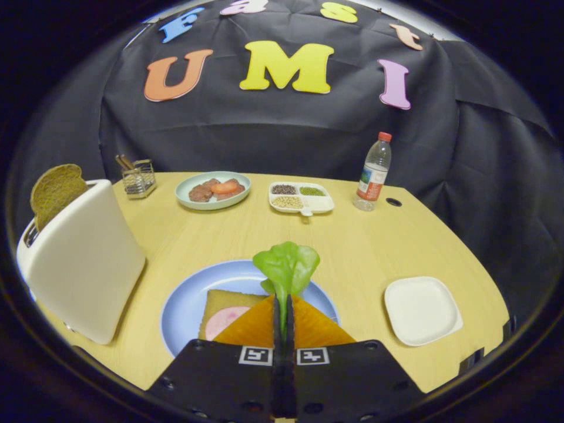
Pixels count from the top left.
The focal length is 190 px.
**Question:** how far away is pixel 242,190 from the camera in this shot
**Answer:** about 493mm

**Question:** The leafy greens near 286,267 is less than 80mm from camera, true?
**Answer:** no

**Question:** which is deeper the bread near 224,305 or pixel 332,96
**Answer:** pixel 332,96

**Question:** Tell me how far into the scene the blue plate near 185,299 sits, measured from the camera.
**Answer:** about 188mm

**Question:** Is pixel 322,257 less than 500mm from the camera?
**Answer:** yes

